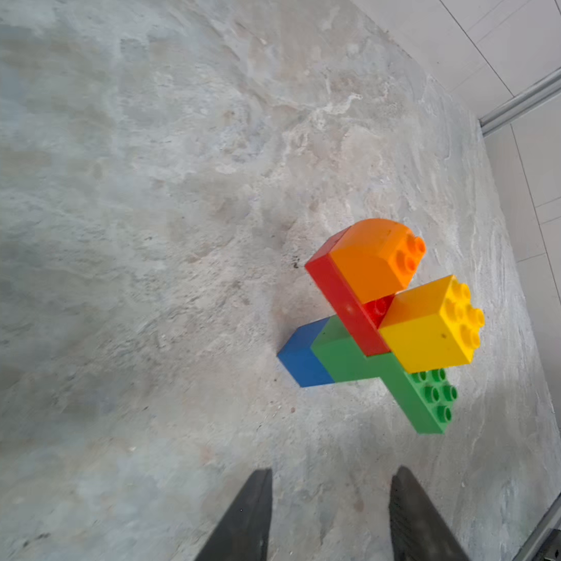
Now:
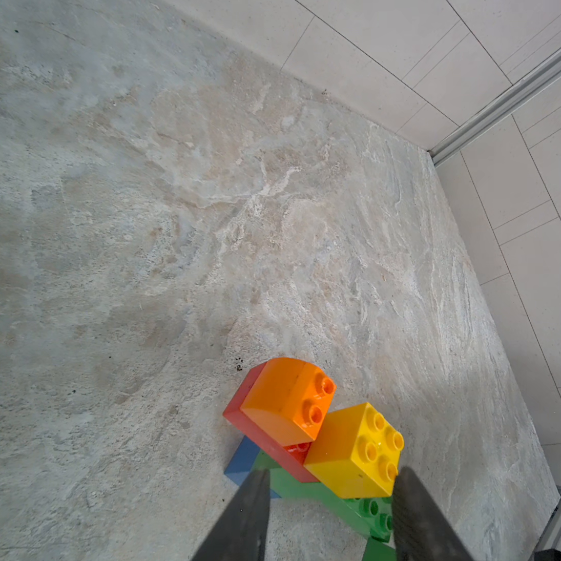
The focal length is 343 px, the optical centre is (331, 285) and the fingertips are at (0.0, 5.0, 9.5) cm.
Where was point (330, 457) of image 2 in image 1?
[413, 316]
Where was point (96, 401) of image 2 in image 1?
[169, 253]
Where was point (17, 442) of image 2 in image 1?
[99, 268]
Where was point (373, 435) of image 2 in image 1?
[459, 302]
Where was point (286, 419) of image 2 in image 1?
[381, 262]
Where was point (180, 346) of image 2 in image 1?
[244, 228]
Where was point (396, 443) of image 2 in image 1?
[480, 316]
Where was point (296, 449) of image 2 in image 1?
[374, 311]
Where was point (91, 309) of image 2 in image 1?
[169, 168]
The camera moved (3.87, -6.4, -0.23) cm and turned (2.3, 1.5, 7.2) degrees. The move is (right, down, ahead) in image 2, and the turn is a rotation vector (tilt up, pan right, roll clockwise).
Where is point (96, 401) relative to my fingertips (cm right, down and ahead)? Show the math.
Match in image 1: (169, 253)
Lens distortion: small, but non-square pixels can throw off triangulation
Depth by eye ~ 21.3 cm
Right of the camera ~ -14.6 cm
Down from the camera ~ 6.7 cm
Offset = (right, down, depth) - fingertips = (-14.6, 6.7, 21.3) - (0.0, 5.0, 9.5) = (-14.6, 1.7, 11.8) cm
Between the fingers? no
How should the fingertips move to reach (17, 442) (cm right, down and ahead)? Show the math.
Match in image 1: (99, 268)
Lens distortion: small, but non-square pixels can throw off triangulation
Depth by eye ~ 18.3 cm
Right of the camera ~ -16.8 cm
Down from the camera ~ 7.8 cm
Offset = (right, down, depth) - fingertips = (-16.8, 7.8, 18.3) - (0.0, 5.0, 9.5) = (-16.8, 2.8, 8.8) cm
Between the fingers? no
